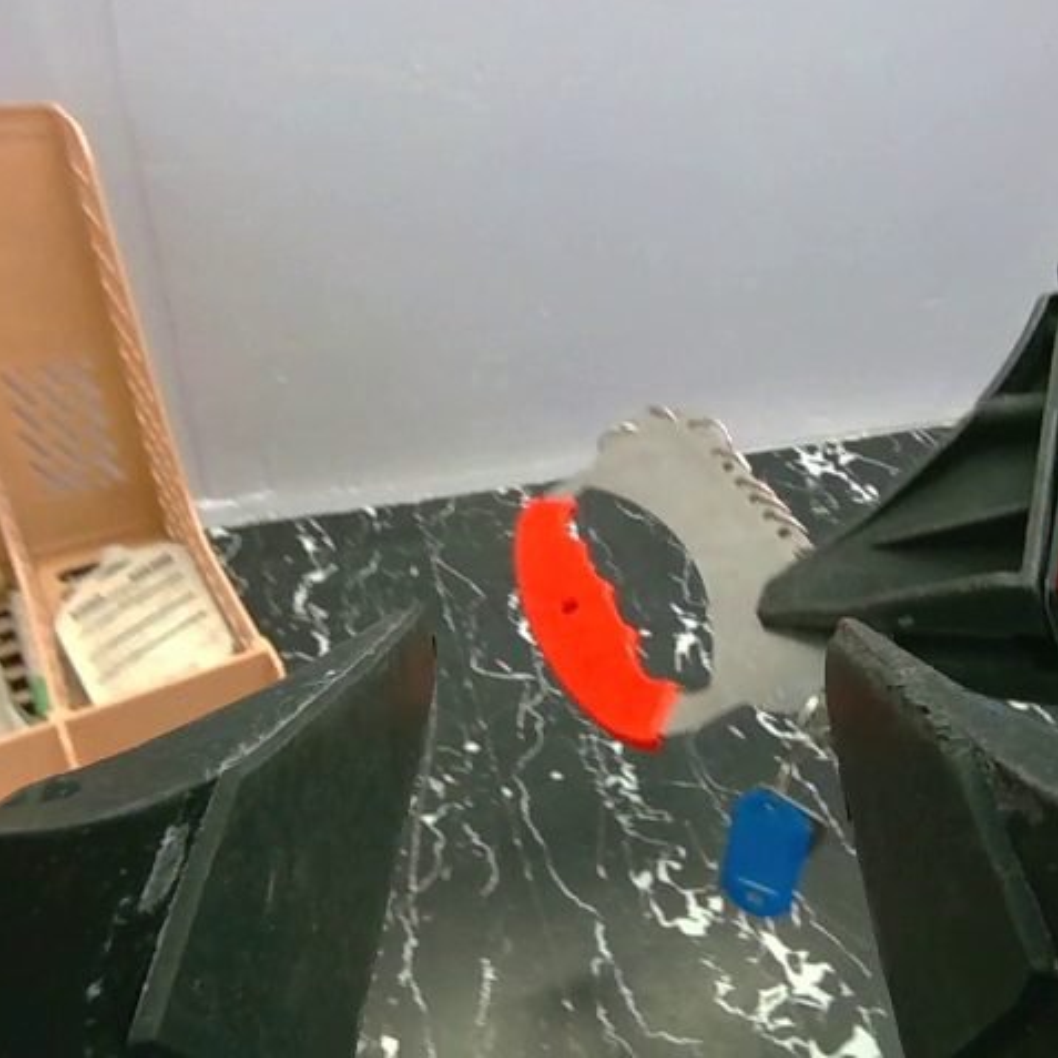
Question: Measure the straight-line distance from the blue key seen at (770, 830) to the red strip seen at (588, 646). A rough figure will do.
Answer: 3 in

